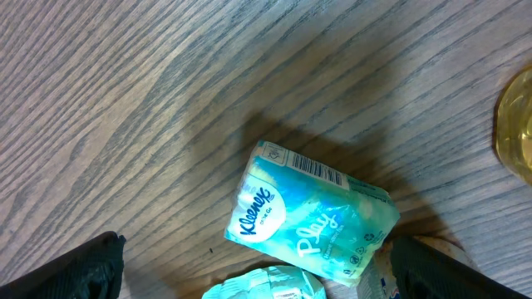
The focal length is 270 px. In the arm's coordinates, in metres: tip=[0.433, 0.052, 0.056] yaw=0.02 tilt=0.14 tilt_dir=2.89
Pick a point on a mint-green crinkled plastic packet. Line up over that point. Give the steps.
Mint-green crinkled plastic packet: at (312, 217)
Where the gripper would land: (273, 195)
Offset right in the picture ≈ 0.019 m
Offset up in the picture ≈ -0.010 m
Picture right, in the arm's axes = (cos(yaw), sin(yaw)) = (cos(0.02), sin(0.02)) = (1.000, 0.020)
Picture up, in the arm's axes = (-sin(yaw), cos(yaw)) = (-0.020, 1.000)
Move = offset right × picture right + offset up × picture up = 0.019 × (1.000, 0.020) + (-0.010) × (-0.020, 1.000) = (0.019, -0.010) m
Goal = tip + move = (0.433, 0.052) + (0.019, -0.010) = (0.452, 0.042) m
Distance to move = √(0.019² + (-0.010)²) = 0.021 m
Already lined up (within 0.02 m)? 0.021 ≥ 0.02, so no
